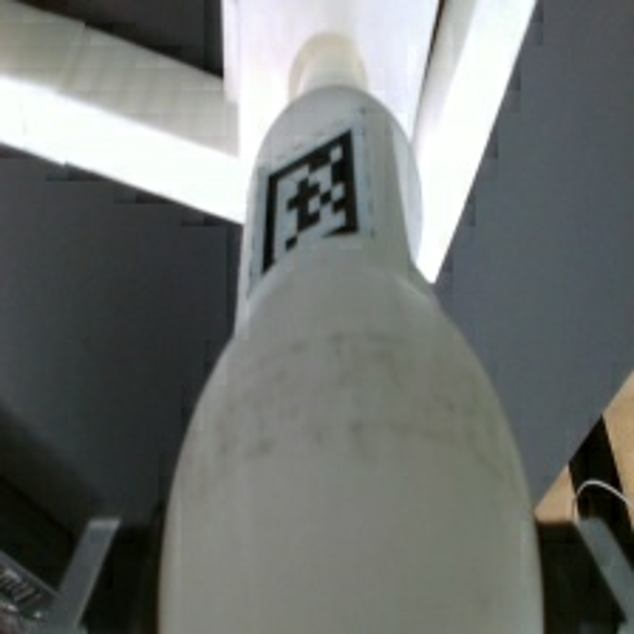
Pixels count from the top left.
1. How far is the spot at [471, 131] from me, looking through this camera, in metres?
0.174m
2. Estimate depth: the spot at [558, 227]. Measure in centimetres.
23.9cm
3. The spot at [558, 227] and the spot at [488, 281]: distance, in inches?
1.5in
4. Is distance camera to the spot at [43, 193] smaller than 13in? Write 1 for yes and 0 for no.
1
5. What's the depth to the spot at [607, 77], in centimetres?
20.2cm
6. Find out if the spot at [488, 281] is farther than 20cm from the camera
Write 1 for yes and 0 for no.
1
